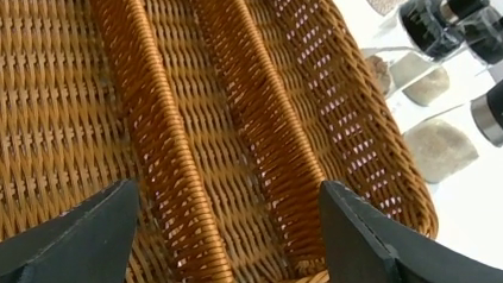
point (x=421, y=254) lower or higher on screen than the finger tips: lower
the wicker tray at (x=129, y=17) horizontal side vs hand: left
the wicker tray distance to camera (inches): 10.5
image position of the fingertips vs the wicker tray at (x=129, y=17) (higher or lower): lower
